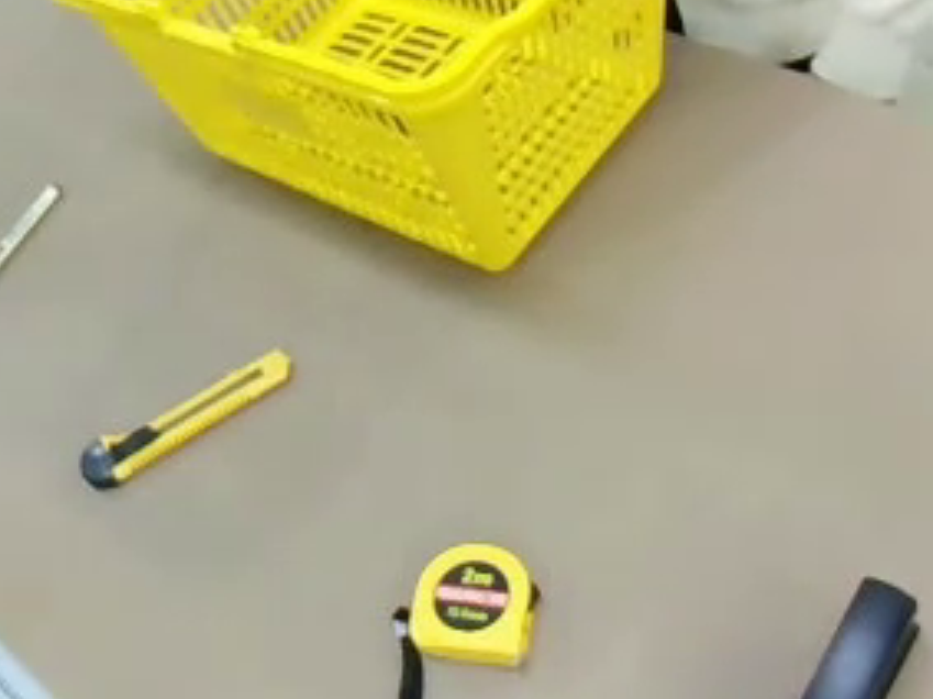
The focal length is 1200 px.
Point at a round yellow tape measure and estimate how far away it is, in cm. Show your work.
Pixel: (476, 595)
Opposite edges: (403, 652), (530, 580)
Apparent size = sqrt((530 - 403)**2 + (652 - 580)**2) = 146 px
Actual size ~ 7.4 cm
Distance from the camera = focal length * actual size / apparent size = 1200 * 7.4 / 146 = 60.8 cm
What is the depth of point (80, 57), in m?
1.013
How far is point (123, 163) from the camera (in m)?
0.901
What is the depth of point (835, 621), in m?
0.539
